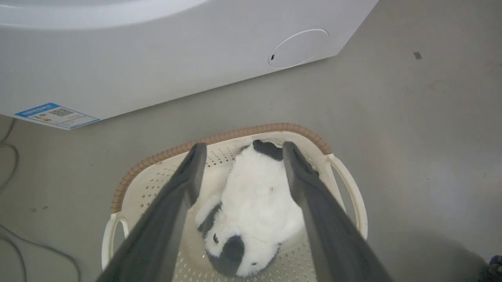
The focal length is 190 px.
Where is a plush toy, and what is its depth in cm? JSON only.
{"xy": [250, 217], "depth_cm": 26.2}
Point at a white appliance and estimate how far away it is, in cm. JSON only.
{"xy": [103, 58], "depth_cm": 24.2}
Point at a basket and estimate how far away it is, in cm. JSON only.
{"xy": [143, 180], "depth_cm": 28.4}
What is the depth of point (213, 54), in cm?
29.9
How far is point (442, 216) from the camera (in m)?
0.381
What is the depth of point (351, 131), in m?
0.425
